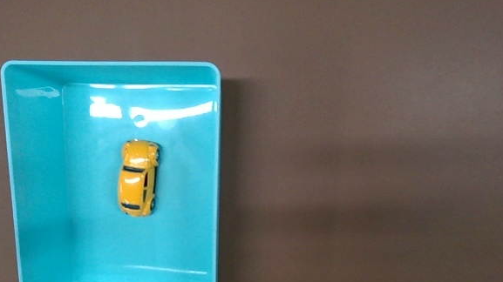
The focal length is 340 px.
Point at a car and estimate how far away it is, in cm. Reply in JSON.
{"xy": [138, 177], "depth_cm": 44.2}
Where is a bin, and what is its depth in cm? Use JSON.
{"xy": [38, 200], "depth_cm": 43.0}
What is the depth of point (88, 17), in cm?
44.4
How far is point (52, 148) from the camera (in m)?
0.452
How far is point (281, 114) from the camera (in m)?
0.448
